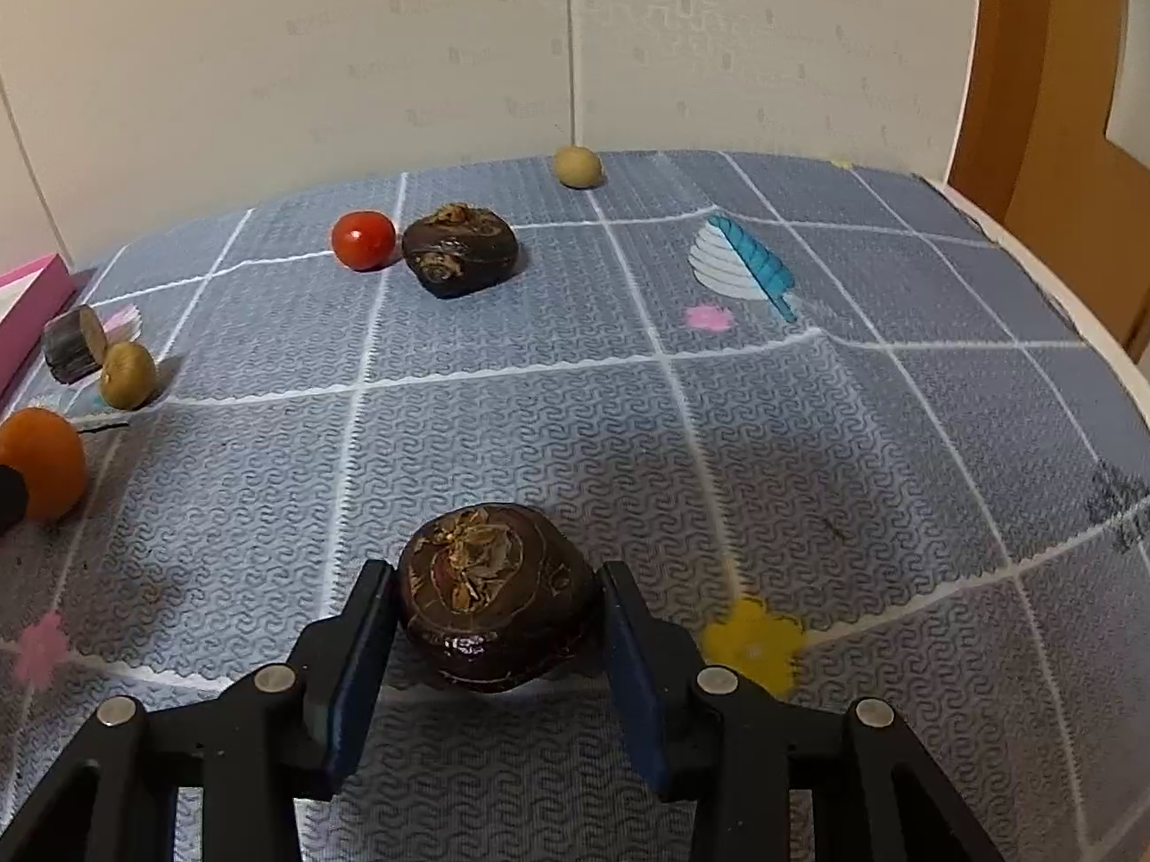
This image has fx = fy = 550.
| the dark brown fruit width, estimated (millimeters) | 39 |
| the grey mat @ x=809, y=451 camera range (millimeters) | 149 |
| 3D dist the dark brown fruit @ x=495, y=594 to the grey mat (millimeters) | 109 |
